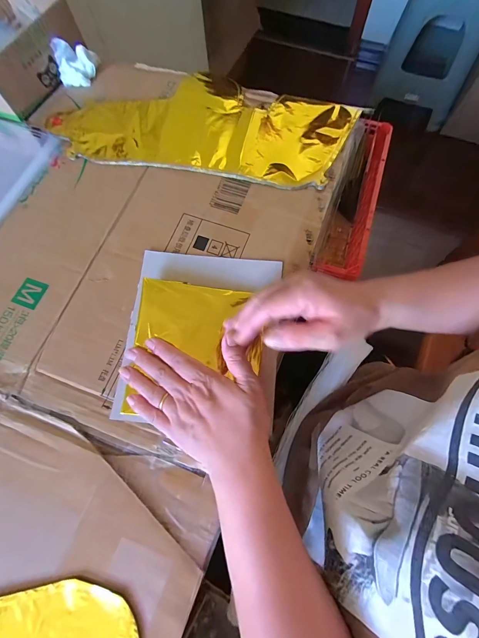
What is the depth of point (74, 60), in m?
0.43
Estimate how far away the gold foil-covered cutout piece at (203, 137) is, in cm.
41.7
